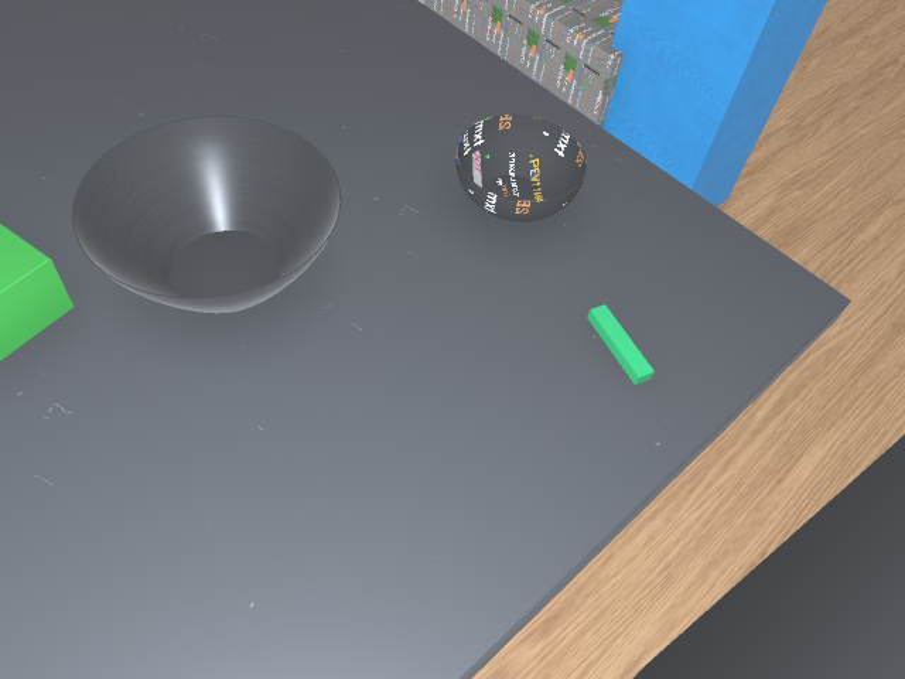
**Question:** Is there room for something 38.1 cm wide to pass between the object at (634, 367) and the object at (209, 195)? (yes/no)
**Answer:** No.

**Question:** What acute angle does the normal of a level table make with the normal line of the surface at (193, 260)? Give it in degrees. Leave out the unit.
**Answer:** 0

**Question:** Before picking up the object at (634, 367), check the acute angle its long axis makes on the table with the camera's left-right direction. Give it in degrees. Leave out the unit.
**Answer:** 64

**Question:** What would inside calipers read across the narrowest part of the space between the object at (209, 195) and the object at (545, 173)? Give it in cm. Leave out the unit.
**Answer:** 10.3

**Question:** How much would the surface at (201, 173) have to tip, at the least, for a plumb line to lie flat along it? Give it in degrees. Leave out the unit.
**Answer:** 34

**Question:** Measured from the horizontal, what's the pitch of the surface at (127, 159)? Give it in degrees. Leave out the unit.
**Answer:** 65

